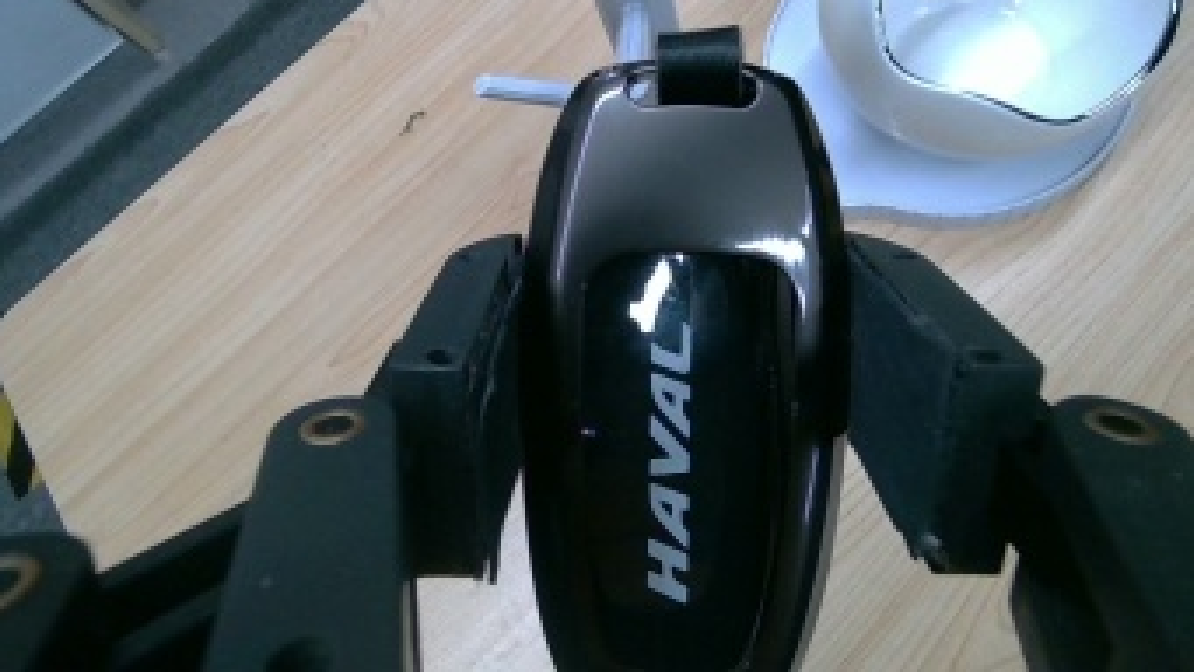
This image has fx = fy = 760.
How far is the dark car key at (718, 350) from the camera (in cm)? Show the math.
Actual size ≈ 4.0 cm
Opposite edges: (523, 350), (845, 350)
Size in pixels = 845 − 523 = 322 px
Depth = focal length × actual size ÷ size in pixels = 760 × 4.0 ÷ 322 = 9.4 cm
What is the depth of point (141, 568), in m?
0.06
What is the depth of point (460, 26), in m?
0.45
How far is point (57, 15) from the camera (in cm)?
119.1
